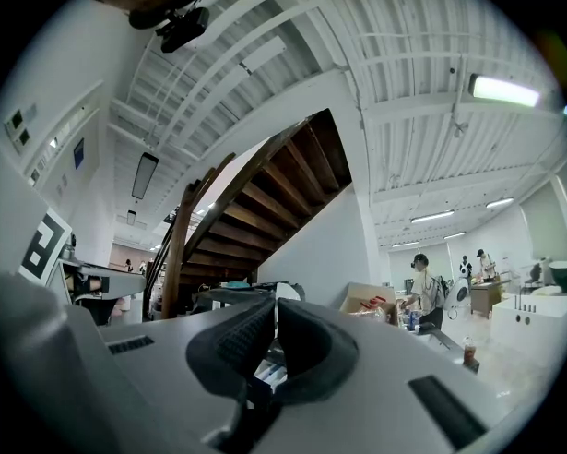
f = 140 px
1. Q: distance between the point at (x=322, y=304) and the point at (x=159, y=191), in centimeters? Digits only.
330.2
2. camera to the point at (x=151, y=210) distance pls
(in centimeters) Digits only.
258.8
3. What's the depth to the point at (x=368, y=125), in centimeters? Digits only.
94.8
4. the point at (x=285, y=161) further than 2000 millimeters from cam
no
